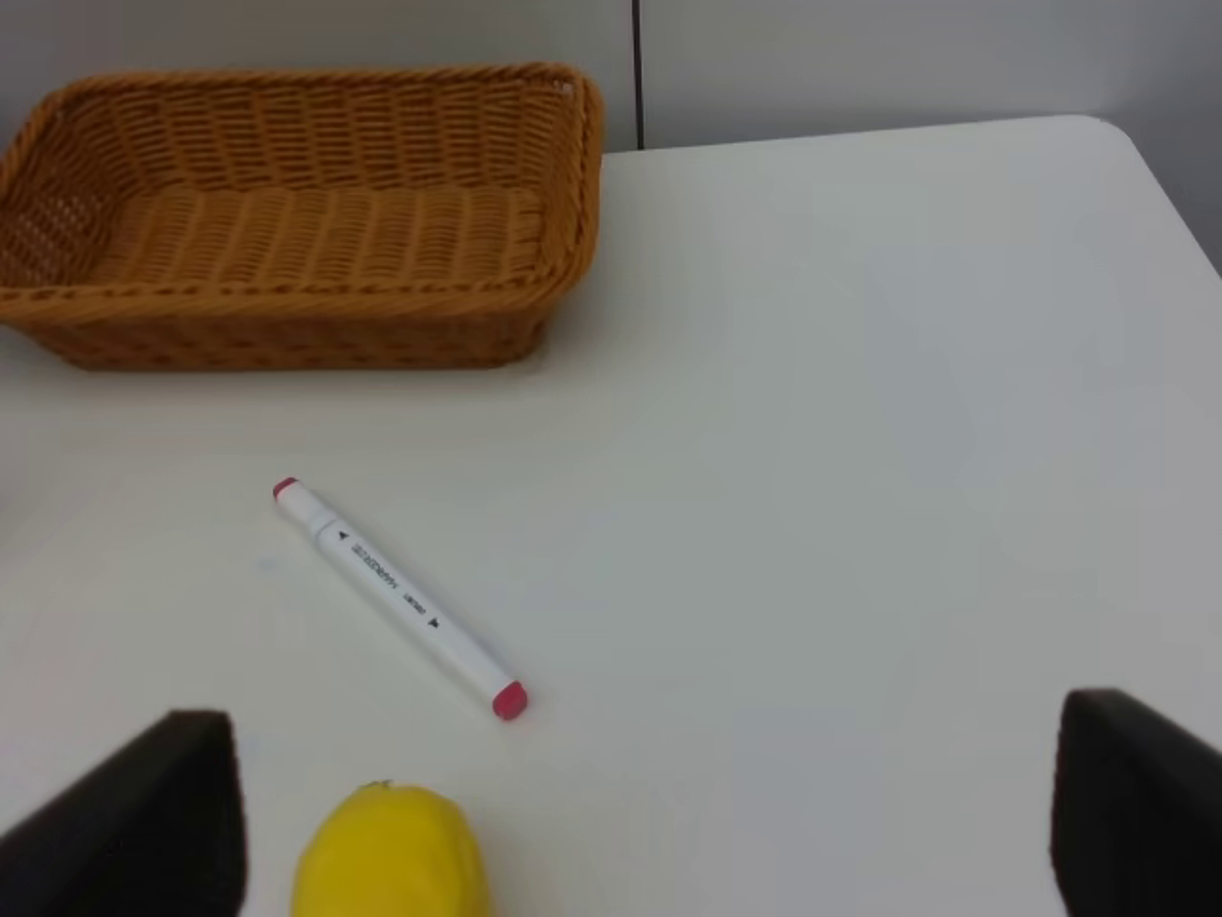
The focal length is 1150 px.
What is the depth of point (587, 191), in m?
0.532
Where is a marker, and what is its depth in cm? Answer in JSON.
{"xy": [333, 535], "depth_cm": 45.7}
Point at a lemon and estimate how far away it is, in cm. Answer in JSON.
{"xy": [396, 851], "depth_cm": 33.7}
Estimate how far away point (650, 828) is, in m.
0.390
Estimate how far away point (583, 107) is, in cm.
57.3
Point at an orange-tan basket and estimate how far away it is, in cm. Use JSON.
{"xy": [312, 218], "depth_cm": 62.0}
